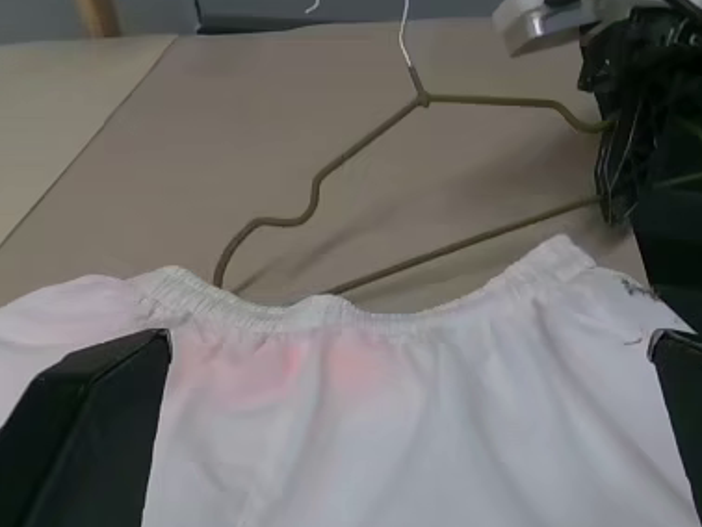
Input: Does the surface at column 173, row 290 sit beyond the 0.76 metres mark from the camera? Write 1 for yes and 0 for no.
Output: 0
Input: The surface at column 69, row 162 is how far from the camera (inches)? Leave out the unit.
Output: 21.9
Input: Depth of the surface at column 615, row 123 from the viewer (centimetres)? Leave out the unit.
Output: 39.7
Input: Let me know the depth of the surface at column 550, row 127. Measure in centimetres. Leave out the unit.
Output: 52.6
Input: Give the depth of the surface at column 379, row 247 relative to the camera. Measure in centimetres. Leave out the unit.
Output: 42.4
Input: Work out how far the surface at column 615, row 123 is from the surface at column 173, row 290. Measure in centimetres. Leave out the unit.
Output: 24.8
